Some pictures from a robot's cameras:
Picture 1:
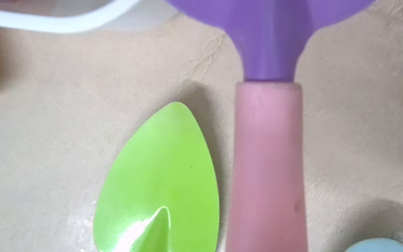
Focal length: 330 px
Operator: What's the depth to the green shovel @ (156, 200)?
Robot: Its depth is about 20.6cm.
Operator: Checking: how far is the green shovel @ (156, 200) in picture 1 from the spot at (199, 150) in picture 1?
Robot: Roughly 4.0cm in a straight line.
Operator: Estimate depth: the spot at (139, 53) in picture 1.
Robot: 21.0cm from the camera.
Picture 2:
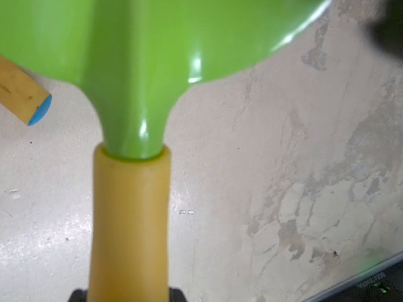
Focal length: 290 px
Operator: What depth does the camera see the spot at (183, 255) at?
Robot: That's 27.2cm.
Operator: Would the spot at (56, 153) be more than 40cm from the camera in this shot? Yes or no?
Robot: no
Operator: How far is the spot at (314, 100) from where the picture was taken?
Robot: About 32.2cm.
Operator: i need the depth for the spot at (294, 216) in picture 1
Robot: Looks like 7.5cm.
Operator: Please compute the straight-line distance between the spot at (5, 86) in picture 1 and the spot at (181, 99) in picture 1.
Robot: roughly 11.3cm
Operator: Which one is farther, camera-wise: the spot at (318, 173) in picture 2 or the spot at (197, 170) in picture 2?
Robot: I think the spot at (318, 173) in picture 2.
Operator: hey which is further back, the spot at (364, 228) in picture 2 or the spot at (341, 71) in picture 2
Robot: The spot at (364, 228) in picture 2 is further away.
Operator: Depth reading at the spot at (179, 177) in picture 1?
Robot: About 19.9cm from the camera.
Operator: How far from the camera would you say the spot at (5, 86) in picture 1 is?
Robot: It's 23.6cm away.
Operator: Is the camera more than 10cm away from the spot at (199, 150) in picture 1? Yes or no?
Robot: yes
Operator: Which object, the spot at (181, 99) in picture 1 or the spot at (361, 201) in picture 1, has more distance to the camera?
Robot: Farther: the spot at (181, 99) in picture 1
